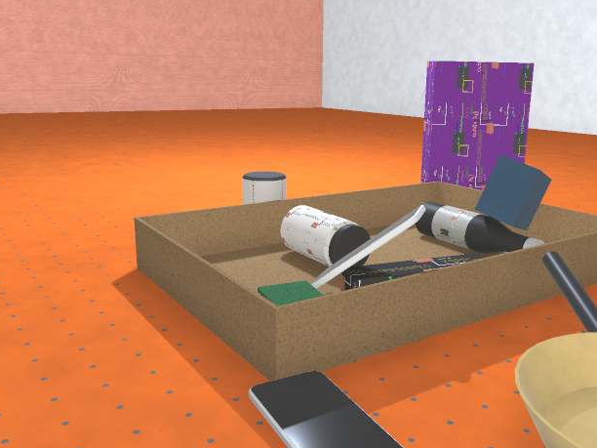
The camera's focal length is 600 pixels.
Is the box @ (474,119) farther from the camera than the jar @ (322,235), or is it the other way around?
A. the box
B. the jar
-> A
Is the phone @ (370,246) farther from the camera than pixel (527,155), or is it the other way around?
A. the phone @ (370,246)
B. pixel (527,155)
-> B
Is pixel (59,343) farther from the camera than pixel (272,176), or is it the other way around?
A. pixel (59,343)
B. pixel (272,176)
-> B
